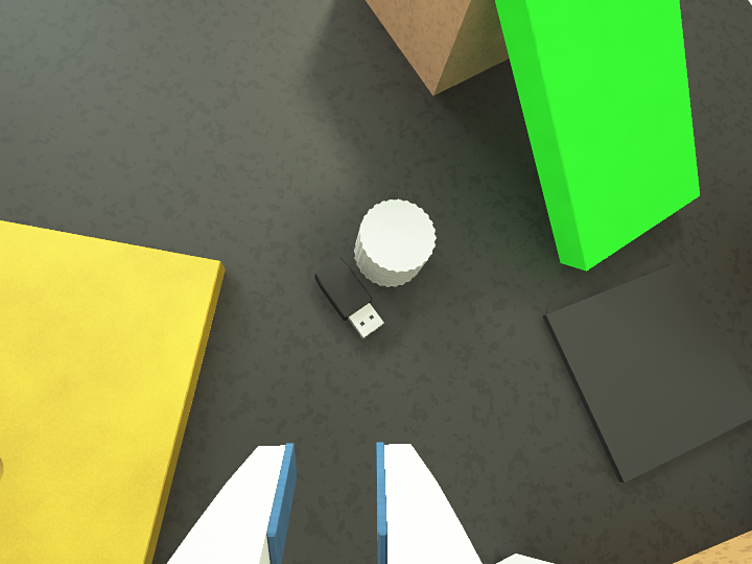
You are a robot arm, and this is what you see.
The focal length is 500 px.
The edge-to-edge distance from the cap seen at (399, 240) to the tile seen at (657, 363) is 0.066 meters.
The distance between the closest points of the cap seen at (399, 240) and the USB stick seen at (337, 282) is 0.005 meters.
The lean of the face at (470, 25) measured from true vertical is 0°.
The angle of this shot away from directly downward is 17°.
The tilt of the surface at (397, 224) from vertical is 90°.
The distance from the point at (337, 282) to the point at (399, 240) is 0.035 meters.
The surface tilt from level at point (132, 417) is 0°.
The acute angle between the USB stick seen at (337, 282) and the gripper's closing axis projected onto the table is 54°.
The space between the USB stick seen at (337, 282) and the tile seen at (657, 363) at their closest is 0.081 meters.
